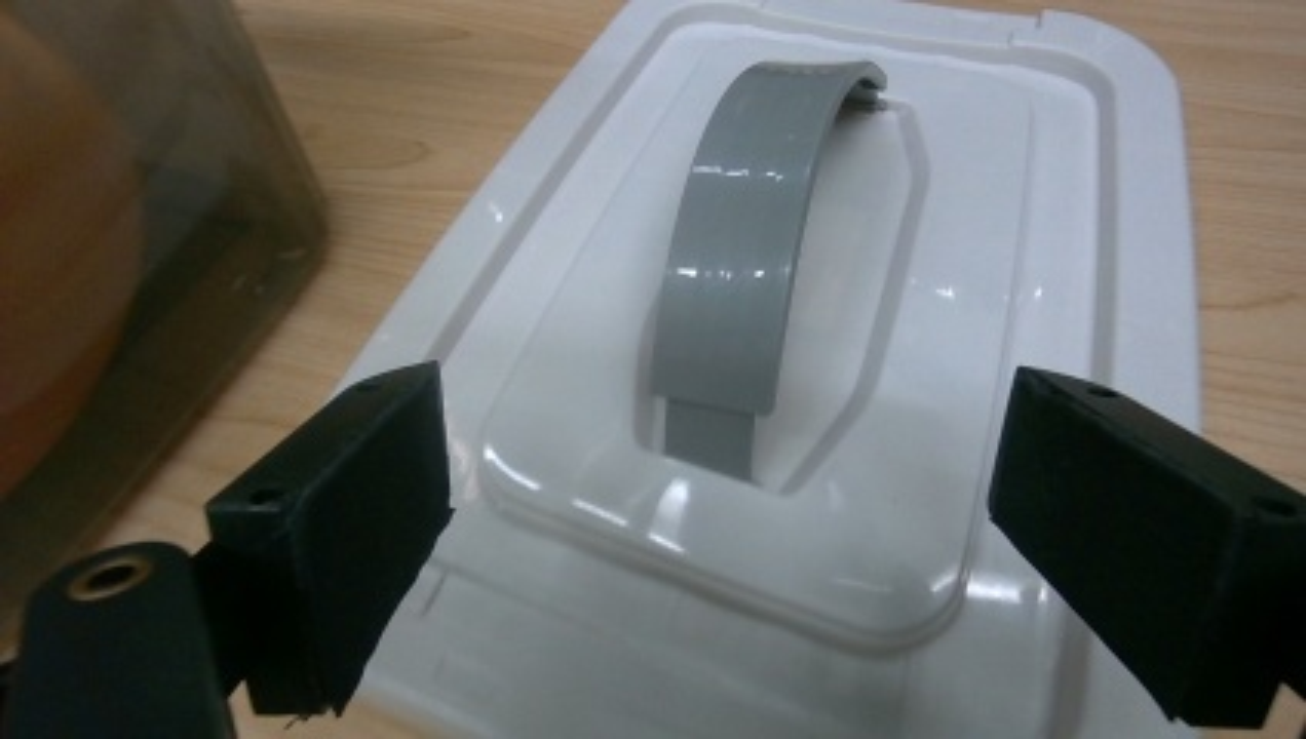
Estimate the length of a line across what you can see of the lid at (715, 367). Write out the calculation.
Physical span ≈ 18.2 cm
Edges: (355, 367), (1193, 367)
Apparent span = 1193 − 355 = 838 px
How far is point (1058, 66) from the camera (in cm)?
20.7
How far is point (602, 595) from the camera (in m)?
0.121
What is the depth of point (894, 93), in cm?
20.6
